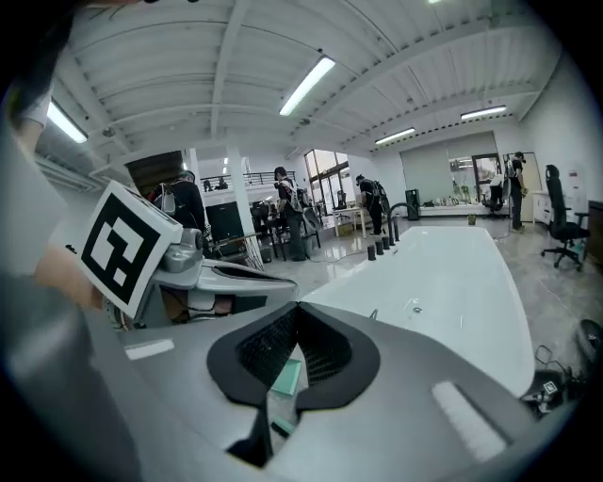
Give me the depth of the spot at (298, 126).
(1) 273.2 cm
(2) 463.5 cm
(1) 273.2 cm
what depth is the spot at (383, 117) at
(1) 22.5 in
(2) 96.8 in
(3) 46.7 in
(2) 96.8 in
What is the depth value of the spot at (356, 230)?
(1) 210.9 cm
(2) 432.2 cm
(2) 432.2 cm
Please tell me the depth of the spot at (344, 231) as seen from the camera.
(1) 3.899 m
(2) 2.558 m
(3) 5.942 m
(1) 3.899 m
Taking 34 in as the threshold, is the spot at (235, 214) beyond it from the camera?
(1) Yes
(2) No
(1) Yes
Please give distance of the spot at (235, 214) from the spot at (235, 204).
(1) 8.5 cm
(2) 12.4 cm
(2) 12.4 cm
